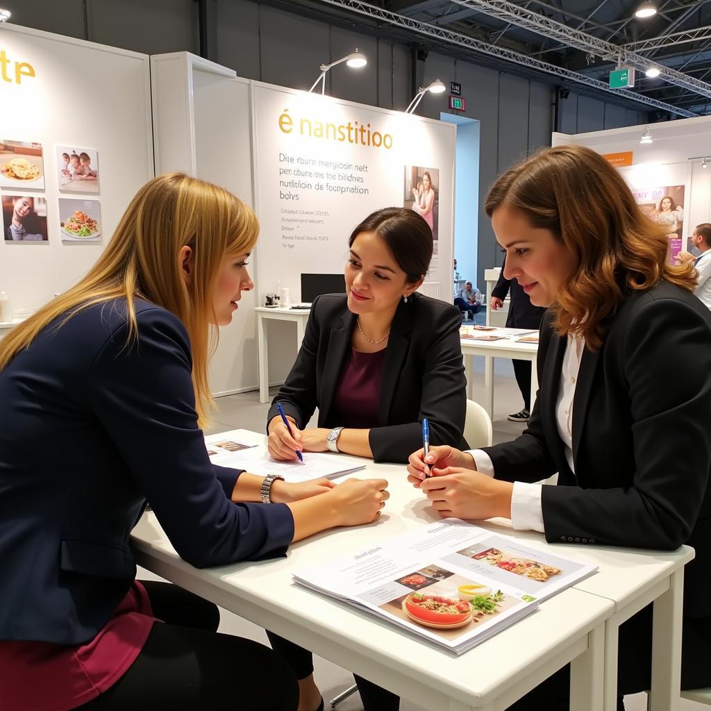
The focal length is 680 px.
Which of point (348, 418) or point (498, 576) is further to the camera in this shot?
point (348, 418)

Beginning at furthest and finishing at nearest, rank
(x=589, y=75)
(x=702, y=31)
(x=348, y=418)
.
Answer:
(x=589, y=75) → (x=702, y=31) → (x=348, y=418)

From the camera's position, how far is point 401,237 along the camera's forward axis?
207 cm

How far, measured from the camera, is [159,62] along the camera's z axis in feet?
18.3

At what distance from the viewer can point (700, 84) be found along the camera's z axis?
11789mm

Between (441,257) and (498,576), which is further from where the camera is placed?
(441,257)

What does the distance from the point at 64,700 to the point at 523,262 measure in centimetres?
114

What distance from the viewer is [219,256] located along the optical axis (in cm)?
131

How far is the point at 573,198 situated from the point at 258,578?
90cm

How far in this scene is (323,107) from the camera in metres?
6.92

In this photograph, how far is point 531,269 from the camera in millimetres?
1412

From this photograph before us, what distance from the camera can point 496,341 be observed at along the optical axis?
4195 mm

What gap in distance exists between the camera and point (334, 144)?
708 cm

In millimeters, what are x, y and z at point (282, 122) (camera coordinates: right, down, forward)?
(-705, -2263, 6566)

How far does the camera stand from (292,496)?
1427 mm

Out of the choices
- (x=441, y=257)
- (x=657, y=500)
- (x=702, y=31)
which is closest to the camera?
(x=657, y=500)

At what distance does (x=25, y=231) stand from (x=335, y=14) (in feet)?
16.5

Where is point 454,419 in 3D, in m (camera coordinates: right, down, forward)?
(0.28, 0.18, 1.94)

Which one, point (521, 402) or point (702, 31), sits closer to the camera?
point (521, 402)

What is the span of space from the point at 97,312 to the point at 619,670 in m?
1.17

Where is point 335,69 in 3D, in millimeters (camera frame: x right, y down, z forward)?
(-257, -3589, 8492)

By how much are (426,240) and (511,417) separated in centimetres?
382

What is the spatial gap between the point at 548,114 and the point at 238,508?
1254 cm
